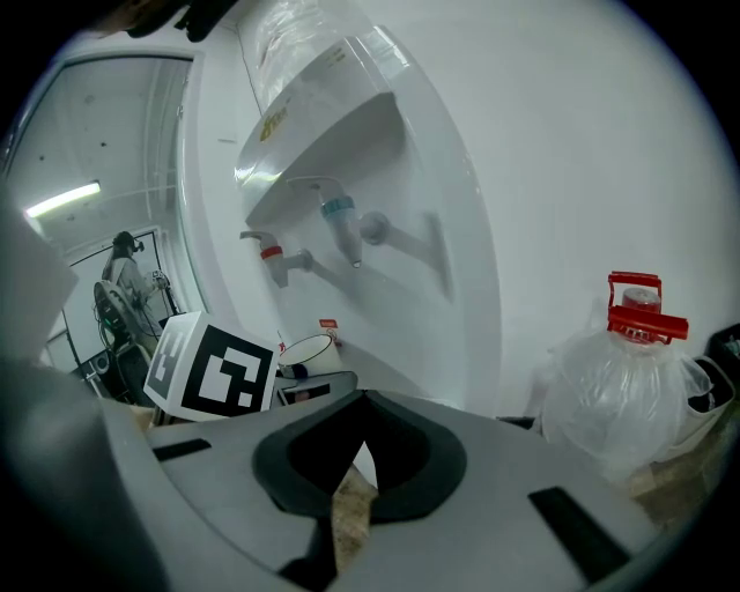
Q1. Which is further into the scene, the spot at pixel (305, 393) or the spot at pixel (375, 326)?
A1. The spot at pixel (375, 326).

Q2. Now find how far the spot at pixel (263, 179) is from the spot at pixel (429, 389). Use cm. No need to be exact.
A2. 30 centimetres.

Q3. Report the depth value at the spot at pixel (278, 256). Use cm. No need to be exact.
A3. 18 centimetres.

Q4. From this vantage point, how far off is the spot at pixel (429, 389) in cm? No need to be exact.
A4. 18 centimetres.

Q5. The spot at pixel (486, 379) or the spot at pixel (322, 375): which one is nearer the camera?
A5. The spot at pixel (486, 379).

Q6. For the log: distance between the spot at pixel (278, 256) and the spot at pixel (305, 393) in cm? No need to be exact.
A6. 14 centimetres.

